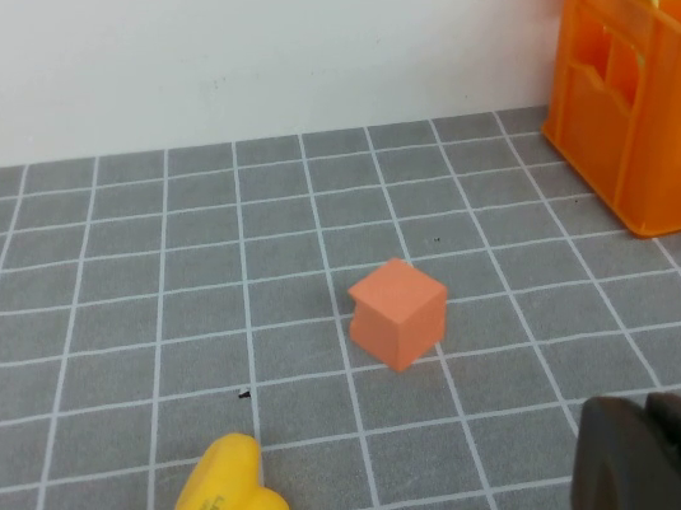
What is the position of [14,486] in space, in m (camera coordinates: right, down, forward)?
(-0.150, 0.107, 0.355)

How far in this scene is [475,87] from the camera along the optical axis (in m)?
0.577

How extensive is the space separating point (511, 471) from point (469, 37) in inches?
12.78

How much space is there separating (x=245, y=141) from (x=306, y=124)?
48 millimetres

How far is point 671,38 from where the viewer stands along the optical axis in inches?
15.18

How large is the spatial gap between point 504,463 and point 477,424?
24mm

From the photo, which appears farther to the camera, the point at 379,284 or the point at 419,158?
the point at 419,158

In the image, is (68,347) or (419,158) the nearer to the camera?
(68,347)

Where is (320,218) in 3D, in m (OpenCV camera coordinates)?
(-0.013, -0.024, 0.500)

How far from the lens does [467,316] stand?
0.424m

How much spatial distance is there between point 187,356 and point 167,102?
8.67 inches

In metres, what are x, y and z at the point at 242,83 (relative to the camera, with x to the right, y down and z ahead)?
(-0.070, -0.123, 0.550)

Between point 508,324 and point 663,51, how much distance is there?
0.526 ft

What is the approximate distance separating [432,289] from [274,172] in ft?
0.655

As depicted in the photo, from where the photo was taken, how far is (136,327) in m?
0.431

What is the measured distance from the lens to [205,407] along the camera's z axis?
38.4 cm

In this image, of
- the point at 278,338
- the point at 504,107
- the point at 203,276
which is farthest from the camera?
the point at 504,107

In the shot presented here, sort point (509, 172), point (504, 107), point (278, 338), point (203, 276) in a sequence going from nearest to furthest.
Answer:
point (278, 338), point (203, 276), point (509, 172), point (504, 107)

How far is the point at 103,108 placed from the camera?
54.8cm

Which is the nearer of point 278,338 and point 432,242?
point 278,338

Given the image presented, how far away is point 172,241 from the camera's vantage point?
0.490 meters

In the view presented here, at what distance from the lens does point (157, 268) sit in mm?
469

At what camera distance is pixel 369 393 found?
0.385 m
